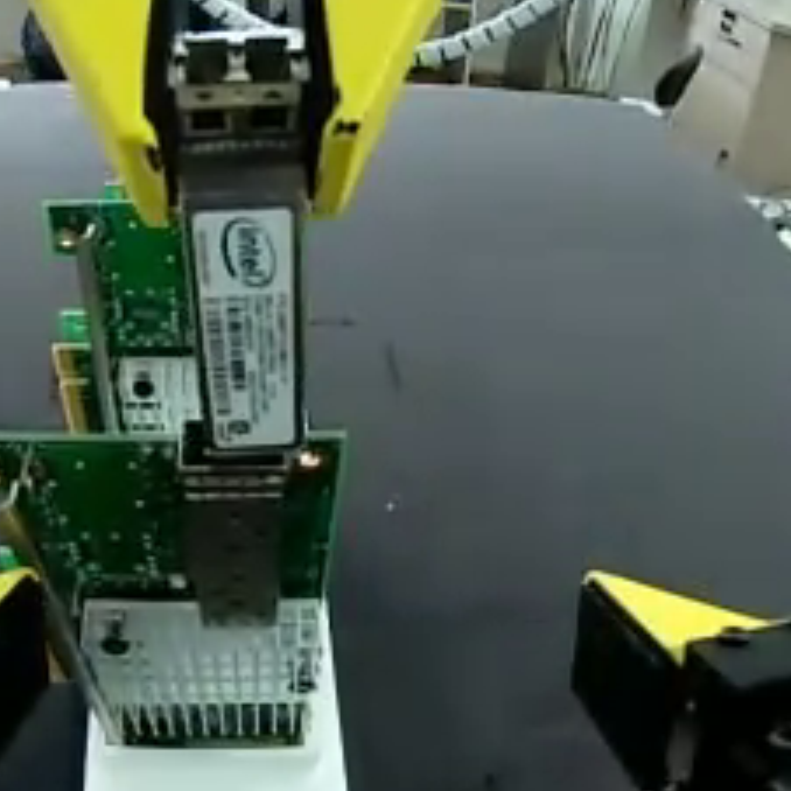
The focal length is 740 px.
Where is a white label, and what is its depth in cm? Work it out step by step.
Location: (246, 281)
Edges: (242, 210), (247, 445)
Apparent size = √((247 - 242)² + (445 - 210)²) = 235 px
True size ≈ 3.4 cm
Distance = focal length · true size / apparent size = 740 · 3.4 / 235 = 10.7 cm
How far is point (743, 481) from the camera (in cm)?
30.1
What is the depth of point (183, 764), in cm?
19.4
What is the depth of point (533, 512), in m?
0.288
